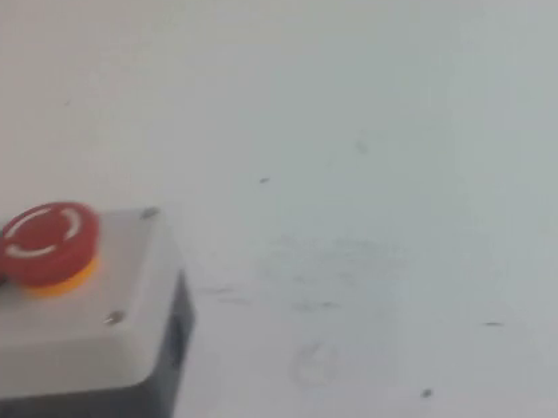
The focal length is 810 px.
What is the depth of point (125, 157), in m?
0.509
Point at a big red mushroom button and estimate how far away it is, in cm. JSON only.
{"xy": [47, 245], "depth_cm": 31.0}
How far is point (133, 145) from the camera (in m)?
0.520
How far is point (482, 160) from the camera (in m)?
0.477
